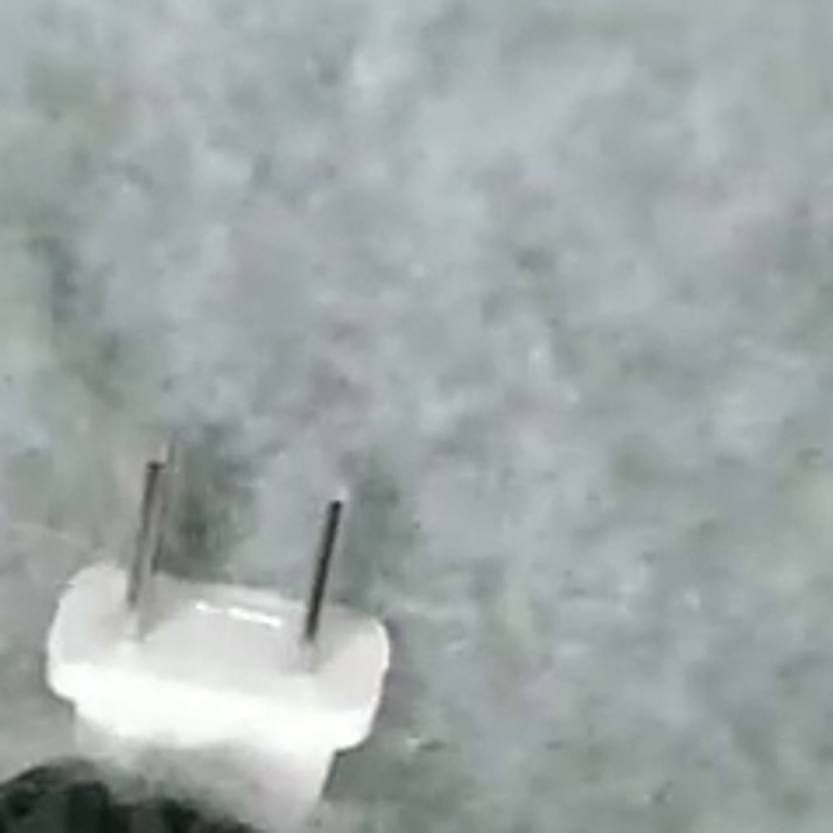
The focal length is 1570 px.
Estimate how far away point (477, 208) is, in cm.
10.8
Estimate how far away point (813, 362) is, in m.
0.112
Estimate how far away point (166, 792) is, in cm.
12.3
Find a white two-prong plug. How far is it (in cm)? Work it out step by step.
Location: (229, 694)
Edges: (82, 574), (381, 696)
Apparent span = sqrt((381 - 82)^2 + (696 - 574)^2) = 323 px
Actual span: about 2.5 cm
Distance from the camera = focal length * actual span / apparent span = 1570 * 2.5 / 323 = 12.2 cm
